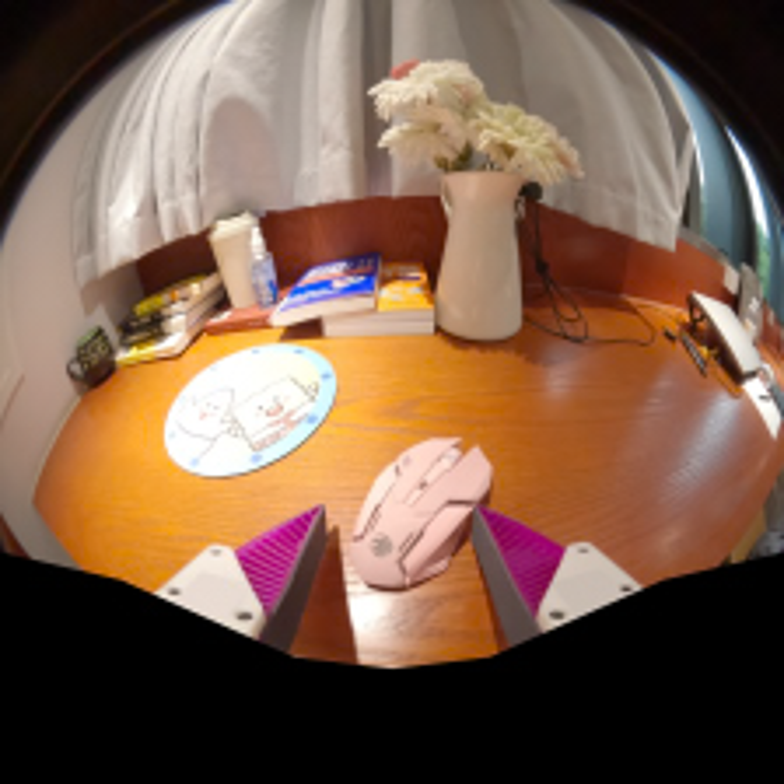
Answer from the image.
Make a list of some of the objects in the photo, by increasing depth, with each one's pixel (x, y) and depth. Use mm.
- pink computer mouse: [414, 519], 164 mm
- white flower: [414, 141], 240 mm
- round mouse pad: [246, 411], 300 mm
- white vase: [477, 292], 349 mm
- white paper cup: [229, 239], 384 mm
- book: [169, 344], 401 mm
- book: [344, 285], 411 mm
- clear spray bottle: [264, 271], 414 mm
- book: [169, 323], 417 mm
- book: [187, 292], 418 mm
- book: [404, 292], 423 mm
- book: [257, 316], 437 mm

